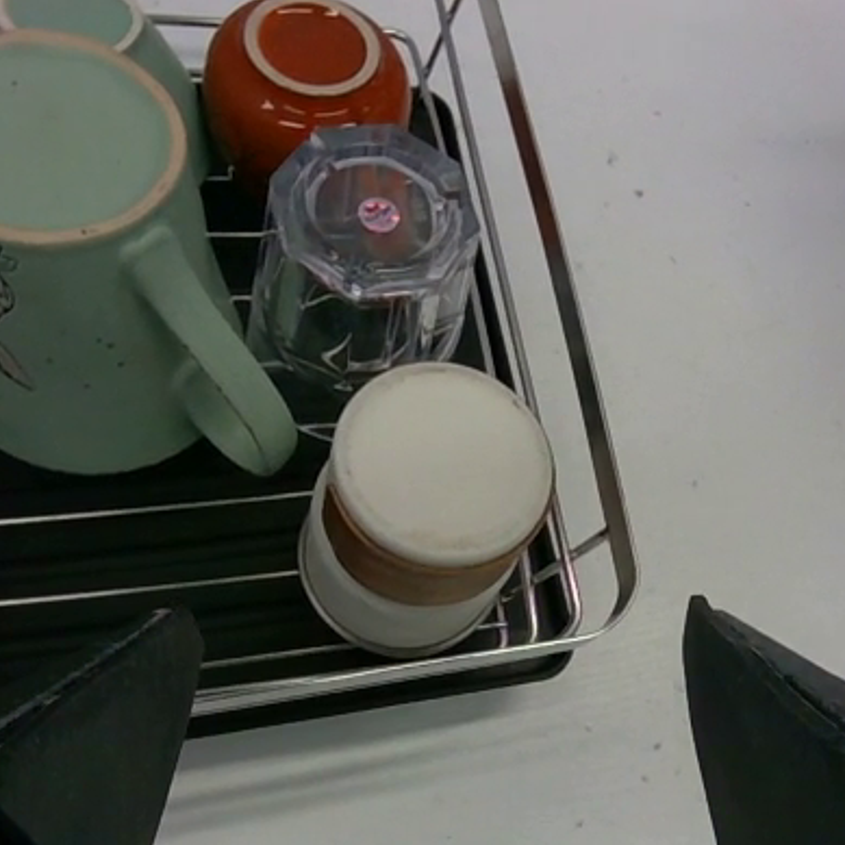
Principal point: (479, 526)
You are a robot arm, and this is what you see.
<question>Relative to the camera, what is the 3D location of the orange cup? Give three values in mm along the axes x right, y down, z forward.</question>
<answer>-64, -168, 313</answer>
<question>hey, could you tell me where the large teal mug is compared to the gripper's fingertips? i'd like x, y, z in mm, with the camera's axes being x right, y down, z forward.</question>
<answer>-102, -97, 65</answer>
